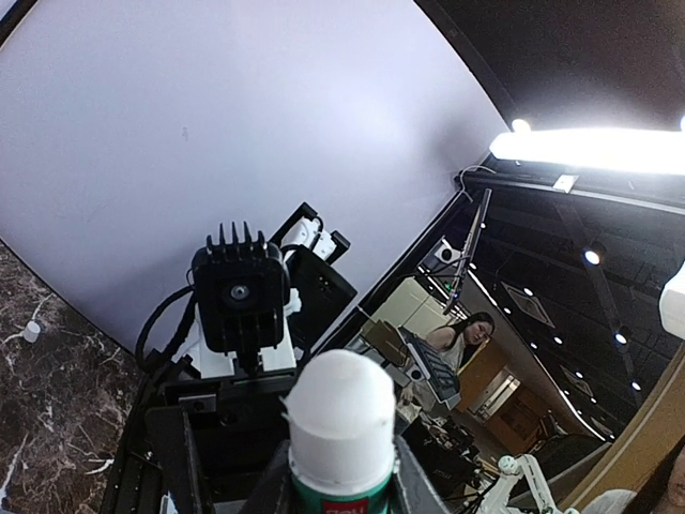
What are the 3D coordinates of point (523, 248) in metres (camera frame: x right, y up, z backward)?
(2.337, 0.117, -4.095)

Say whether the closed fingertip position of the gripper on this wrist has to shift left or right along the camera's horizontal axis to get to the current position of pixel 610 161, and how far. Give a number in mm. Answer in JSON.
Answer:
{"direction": "right", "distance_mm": 379}

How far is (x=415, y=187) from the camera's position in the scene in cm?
76.1

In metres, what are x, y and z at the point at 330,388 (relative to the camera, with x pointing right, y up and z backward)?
(-0.001, -0.024, -0.065)

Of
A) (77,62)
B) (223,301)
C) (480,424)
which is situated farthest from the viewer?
(480,424)

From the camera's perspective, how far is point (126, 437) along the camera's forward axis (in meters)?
0.44

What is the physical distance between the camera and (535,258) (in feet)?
13.19

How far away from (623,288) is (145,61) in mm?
4166

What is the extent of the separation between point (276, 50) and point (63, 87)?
43.8 cm

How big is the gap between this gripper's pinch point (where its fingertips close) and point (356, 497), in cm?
2.9

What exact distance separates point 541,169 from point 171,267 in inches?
27.46

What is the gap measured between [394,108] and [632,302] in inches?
150.69

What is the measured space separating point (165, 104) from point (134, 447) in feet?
1.93

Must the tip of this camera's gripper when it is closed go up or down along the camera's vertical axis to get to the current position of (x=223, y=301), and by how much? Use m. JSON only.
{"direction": "up", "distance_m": 0.036}

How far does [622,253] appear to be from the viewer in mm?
2684

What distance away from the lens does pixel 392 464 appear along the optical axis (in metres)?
0.07

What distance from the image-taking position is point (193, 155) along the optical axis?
64.0cm

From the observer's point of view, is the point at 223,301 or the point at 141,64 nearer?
the point at 223,301

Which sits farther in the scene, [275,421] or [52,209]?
[52,209]

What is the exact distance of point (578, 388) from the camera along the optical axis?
475.7 centimetres

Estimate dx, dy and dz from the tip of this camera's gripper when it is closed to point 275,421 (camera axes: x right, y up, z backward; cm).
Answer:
(-3.1, -2.7, -7.7)

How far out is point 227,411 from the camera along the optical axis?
0.16 meters

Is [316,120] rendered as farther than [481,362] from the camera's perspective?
No

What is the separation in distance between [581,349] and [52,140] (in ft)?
18.59

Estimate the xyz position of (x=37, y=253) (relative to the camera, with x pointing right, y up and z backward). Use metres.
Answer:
(-0.613, 0.011, -0.593)

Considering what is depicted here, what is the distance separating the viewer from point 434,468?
119.77 inches

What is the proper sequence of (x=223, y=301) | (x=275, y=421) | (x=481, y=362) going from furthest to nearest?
1. (x=481, y=362)
2. (x=275, y=421)
3. (x=223, y=301)
